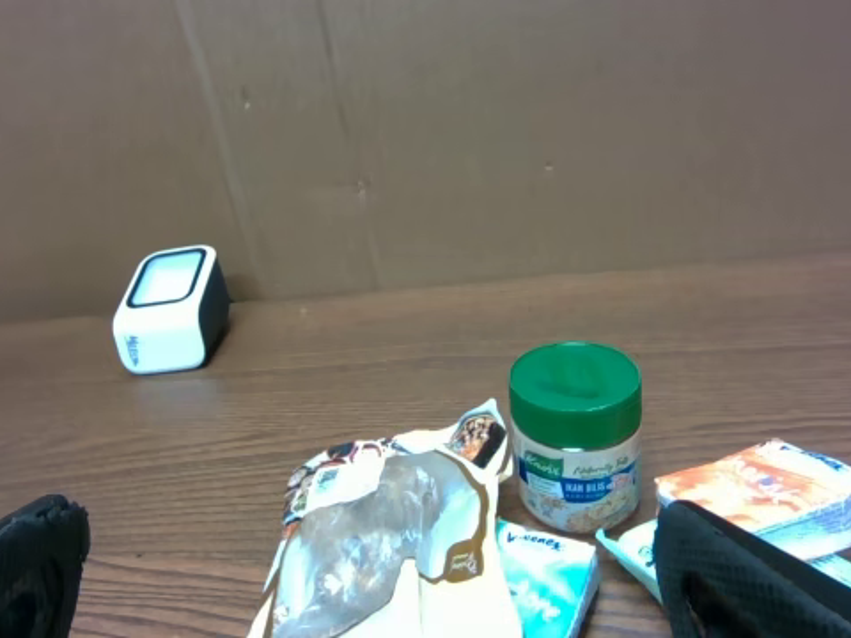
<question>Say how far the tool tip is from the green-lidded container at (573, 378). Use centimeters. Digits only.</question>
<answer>22.1</answer>
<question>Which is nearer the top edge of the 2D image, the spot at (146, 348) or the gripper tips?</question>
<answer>the spot at (146, 348)</answer>
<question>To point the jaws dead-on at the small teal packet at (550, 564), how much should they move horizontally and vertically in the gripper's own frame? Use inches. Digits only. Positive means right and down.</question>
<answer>(3.0, 5.5)</answer>
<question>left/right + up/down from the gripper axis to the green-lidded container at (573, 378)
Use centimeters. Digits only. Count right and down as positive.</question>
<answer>(9.7, 7.9)</answer>
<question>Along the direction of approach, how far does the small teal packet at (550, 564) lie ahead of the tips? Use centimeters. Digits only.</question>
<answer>11.9</answer>
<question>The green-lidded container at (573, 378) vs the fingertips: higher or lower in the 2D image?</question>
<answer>higher</answer>
